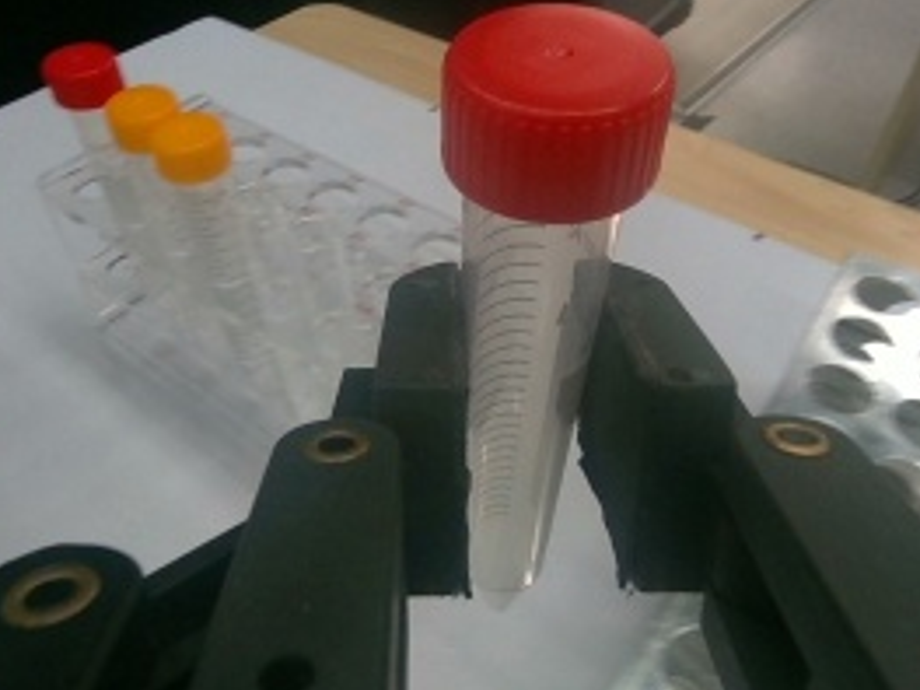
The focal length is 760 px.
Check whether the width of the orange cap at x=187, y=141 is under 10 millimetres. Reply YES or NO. NO
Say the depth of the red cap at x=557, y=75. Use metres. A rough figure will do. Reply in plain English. Relative to the camera, the red cap at x=557, y=75 sits at a depth of 0.06 metres.
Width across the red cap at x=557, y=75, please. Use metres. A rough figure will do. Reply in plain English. The width of the red cap at x=557, y=75 is 0.02 metres.
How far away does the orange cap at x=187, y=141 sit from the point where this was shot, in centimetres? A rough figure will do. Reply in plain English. From the lens, the orange cap at x=187, y=141 is about 21 centimetres away.
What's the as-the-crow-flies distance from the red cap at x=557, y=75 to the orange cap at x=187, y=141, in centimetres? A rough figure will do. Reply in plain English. The distance from the red cap at x=557, y=75 to the orange cap at x=187, y=141 is 17 centimetres.
